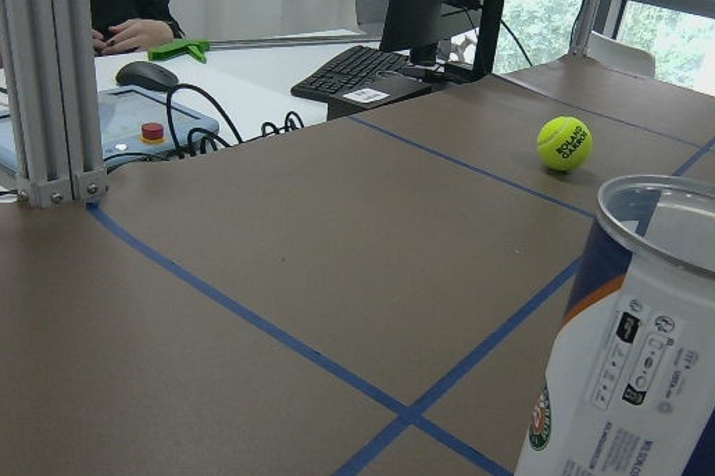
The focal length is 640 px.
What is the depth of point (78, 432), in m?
0.360
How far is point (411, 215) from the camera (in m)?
0.654
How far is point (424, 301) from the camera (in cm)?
52.4
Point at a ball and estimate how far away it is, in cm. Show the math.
Pixel: (562, 139)
Opposite edges: (537, 143), (592, 143)
Size in the image = 592 − 537 = 55 px
Real size ≈ 6.6 cm
Distance = focal length × real size / size in the image = 640 × 6.6 / 55 = 76.8 cm
